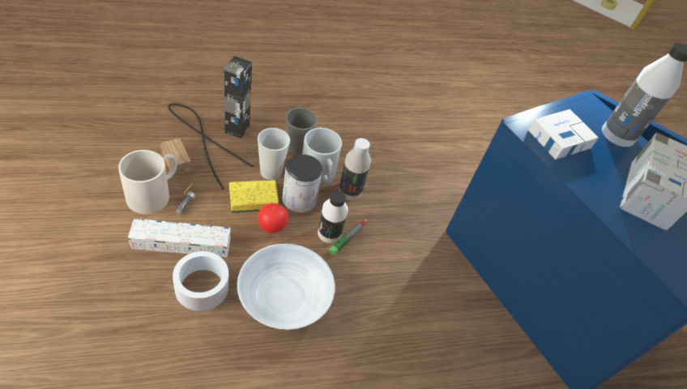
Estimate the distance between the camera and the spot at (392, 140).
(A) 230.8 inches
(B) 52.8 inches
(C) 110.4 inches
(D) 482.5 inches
B
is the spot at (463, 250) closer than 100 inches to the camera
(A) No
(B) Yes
B
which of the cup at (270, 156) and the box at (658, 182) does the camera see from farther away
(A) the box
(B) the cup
B
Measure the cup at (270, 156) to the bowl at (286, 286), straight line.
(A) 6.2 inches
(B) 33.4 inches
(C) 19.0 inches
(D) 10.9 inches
D
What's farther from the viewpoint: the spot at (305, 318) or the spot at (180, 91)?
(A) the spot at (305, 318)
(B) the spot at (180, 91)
B
